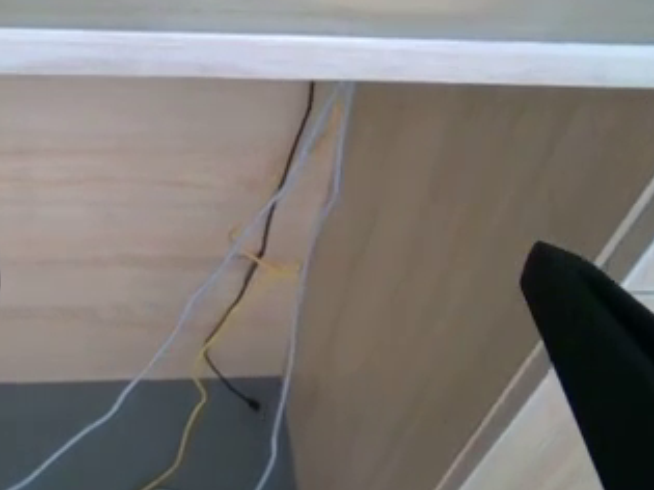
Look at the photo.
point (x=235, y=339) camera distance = 113 cm
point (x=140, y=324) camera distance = 108 cm
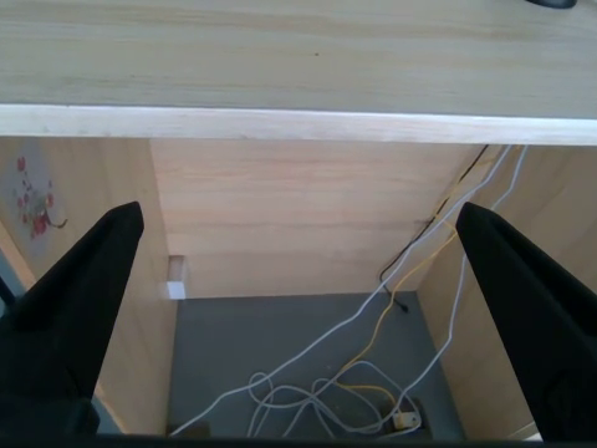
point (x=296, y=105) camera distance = 23 cm
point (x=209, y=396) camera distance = 100 cm
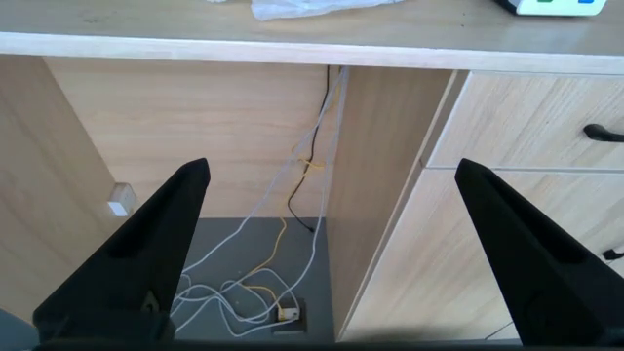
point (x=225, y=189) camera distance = 113 cm
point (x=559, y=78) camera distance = 32 cm
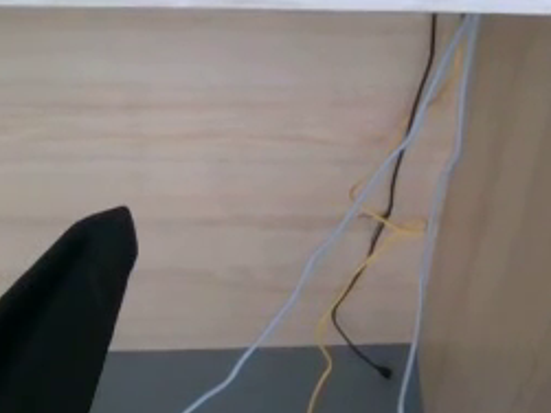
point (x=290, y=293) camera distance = 114 cm
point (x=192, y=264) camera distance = 110 cm
